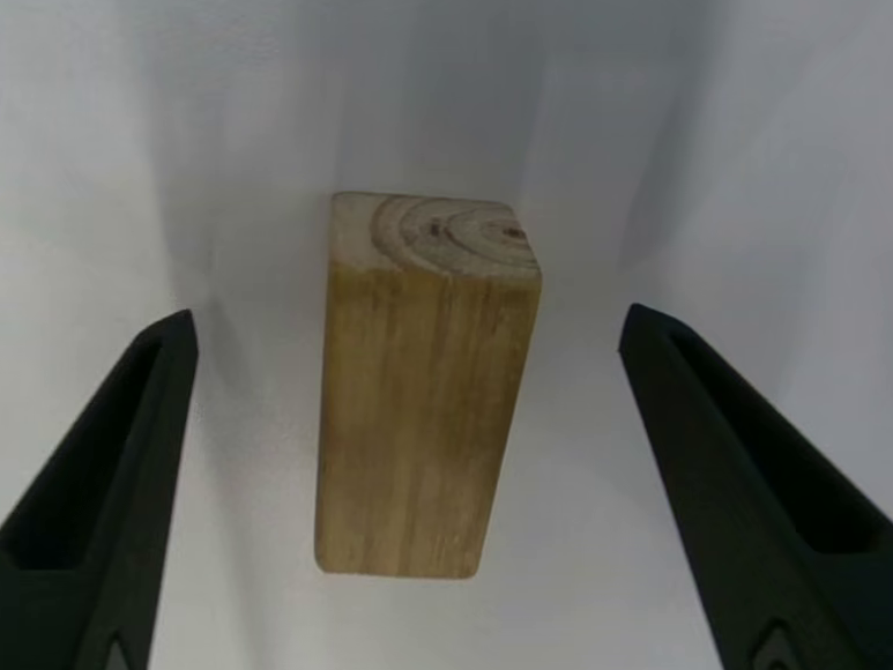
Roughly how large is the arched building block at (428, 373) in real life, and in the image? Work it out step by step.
True size ≈ 6.2 cm
Edges: (417, 576), (438, 198)
Size in the image = √((438 − 417)² + (576 − 198)²) = 379 px
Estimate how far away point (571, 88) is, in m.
0.12
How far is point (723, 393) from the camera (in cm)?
10.3
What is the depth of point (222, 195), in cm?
12.4
